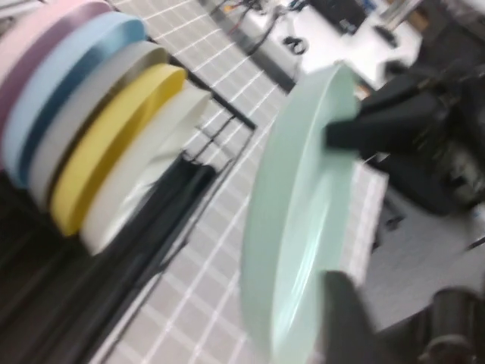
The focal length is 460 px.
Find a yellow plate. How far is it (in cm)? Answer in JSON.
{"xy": [135, 105], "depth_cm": 35.6}
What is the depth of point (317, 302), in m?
0.356
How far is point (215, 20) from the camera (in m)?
0.930
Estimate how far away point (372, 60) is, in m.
1.315
